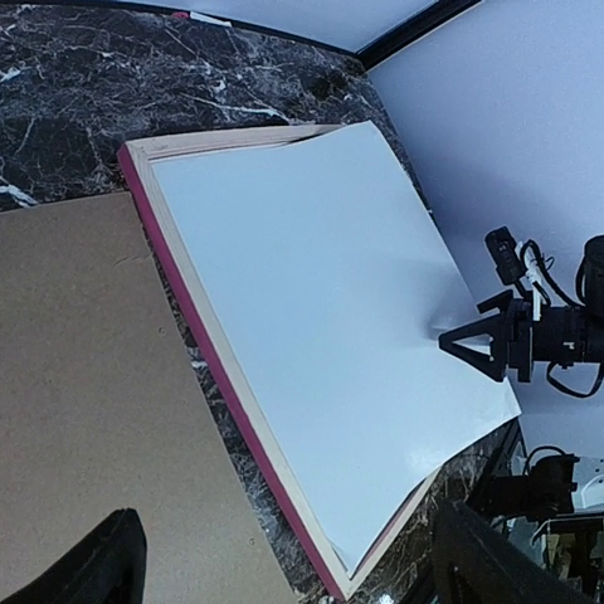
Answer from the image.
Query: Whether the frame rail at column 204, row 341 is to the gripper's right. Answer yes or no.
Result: no
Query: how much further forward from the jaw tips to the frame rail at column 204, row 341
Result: Approximately 0.215m.
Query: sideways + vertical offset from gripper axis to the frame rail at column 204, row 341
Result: Left 0.060m, down 0.067m.
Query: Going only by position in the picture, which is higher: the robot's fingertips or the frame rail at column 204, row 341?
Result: The frame rail at column 204, row 341.
